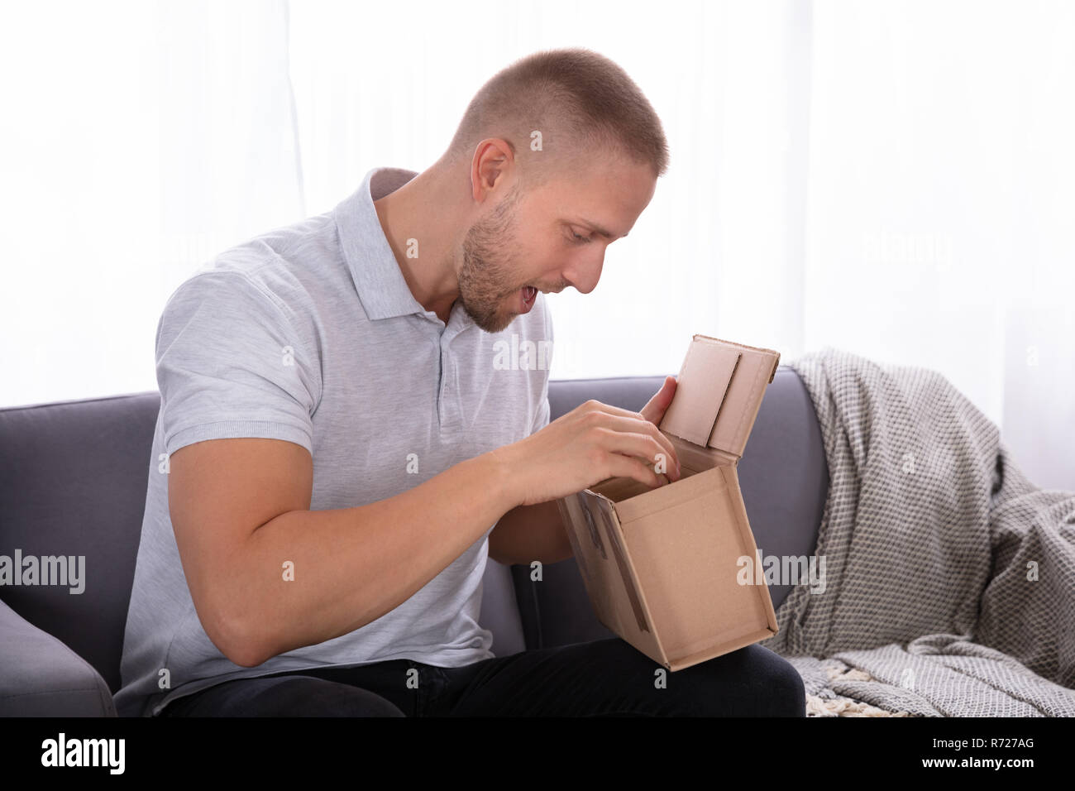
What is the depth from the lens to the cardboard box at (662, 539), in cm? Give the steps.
Edge pixels: (694, 336), (692, 667)
Actual size parallel to the image plane ≈ 35.8 cm
Apparent size = √((694 - 692)² + (667 - 336)²) = 331 px
Focal length ≈ 930 px
Distance = focal length · actual size / apparent size = 930 · 35.8 / 331 = 100.6 cm
